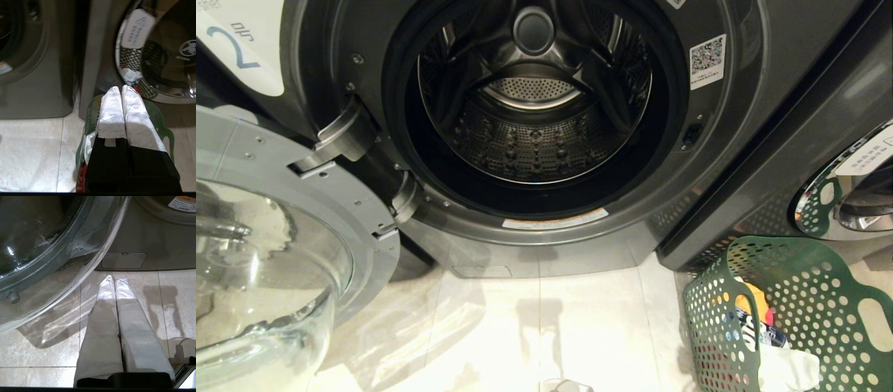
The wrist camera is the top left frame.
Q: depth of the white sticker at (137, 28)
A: 39.3 cm
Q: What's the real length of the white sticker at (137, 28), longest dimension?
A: 9.6 cm
